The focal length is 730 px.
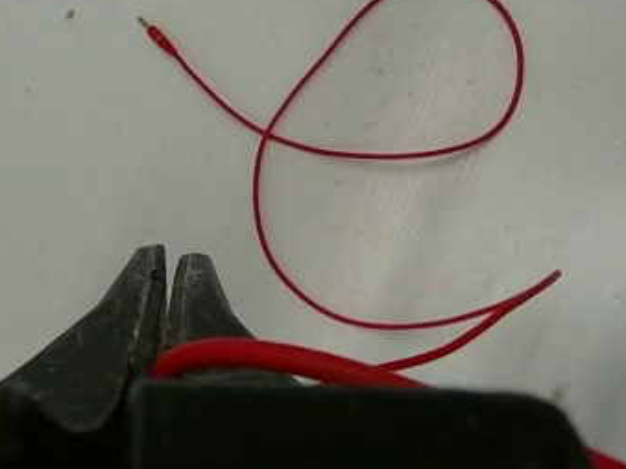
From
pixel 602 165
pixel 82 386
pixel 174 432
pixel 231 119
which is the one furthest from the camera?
pixel 231 119

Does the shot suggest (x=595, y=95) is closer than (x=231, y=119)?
Yes

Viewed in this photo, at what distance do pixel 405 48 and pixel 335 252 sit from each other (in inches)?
4.62

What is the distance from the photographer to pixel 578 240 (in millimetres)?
380

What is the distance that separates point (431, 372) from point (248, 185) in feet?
0.452

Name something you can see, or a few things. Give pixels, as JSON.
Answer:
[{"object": "thin red cable", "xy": [257, 181]}]

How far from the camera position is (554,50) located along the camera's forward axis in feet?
1.279

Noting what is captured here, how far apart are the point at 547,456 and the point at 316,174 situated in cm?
37.1

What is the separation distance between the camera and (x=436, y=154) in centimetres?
38.7

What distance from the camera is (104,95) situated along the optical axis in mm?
429

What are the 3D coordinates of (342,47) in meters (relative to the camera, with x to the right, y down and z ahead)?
(0.016, -0.105, 0.408)

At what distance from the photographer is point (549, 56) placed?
1.280 ft

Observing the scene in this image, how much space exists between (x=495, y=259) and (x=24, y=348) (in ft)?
0.894

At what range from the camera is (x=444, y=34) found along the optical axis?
15.72 inches

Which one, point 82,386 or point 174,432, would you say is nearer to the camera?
point 174,432

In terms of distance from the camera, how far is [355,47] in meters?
0.407

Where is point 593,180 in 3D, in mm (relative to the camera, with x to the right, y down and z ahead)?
(137, -28, 381)

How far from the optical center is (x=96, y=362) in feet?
0.284
